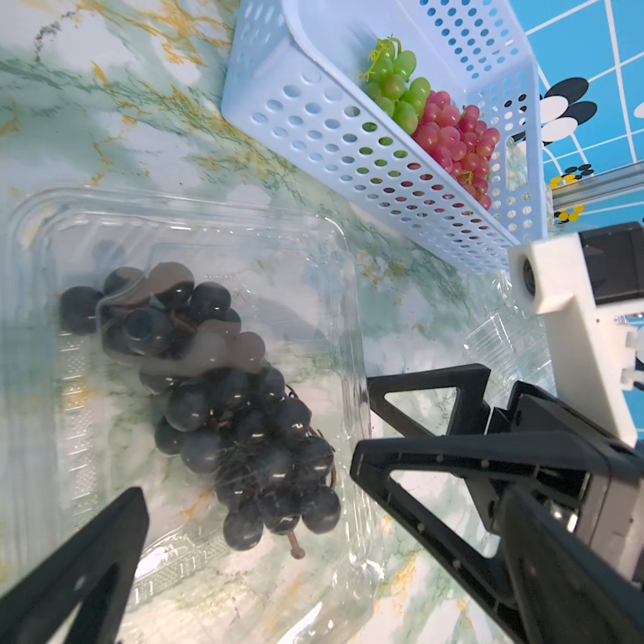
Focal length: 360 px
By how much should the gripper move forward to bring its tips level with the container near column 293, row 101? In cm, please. roughly 15.4 centimeters
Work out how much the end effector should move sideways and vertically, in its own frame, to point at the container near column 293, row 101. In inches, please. 0.5 inches to the left, 3.6 inches up
